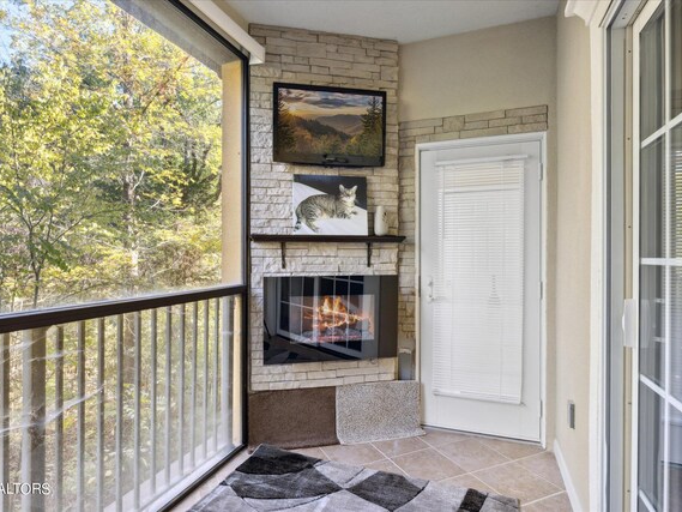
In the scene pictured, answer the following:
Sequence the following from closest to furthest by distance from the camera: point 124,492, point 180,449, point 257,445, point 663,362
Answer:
point 663,362
point 124,492
point 180,449
point 257,445

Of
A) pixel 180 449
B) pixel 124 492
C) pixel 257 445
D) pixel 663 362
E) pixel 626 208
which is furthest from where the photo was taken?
pixel 257 445

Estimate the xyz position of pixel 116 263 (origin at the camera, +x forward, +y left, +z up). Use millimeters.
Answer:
(1727, 972, -32)

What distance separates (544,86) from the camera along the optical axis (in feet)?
8.72

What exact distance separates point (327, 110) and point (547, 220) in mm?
1593

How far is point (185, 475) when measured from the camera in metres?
2.17

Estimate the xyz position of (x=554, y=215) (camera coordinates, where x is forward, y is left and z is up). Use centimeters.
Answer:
(264, -135, 26)

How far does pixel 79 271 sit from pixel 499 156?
2511mm

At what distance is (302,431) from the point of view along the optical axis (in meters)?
2.65

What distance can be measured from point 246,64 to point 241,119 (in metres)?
0.36

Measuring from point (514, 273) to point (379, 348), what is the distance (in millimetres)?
1031

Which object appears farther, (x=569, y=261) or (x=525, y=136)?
(x=525, y=136)

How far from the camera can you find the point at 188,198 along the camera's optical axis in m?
2.22

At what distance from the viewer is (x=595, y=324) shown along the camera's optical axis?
1.61 meters

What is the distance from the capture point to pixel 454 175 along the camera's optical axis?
112 inches

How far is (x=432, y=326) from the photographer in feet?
9.58

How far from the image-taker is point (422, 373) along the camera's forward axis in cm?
292

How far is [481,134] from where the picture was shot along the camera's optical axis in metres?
2.77

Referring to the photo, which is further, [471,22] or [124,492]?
[471,22]

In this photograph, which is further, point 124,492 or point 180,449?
point 180,449

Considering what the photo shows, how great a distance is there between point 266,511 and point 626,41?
241cm

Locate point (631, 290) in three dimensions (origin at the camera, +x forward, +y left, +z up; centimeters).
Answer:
(146, -101, -12)

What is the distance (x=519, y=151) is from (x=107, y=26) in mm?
2439
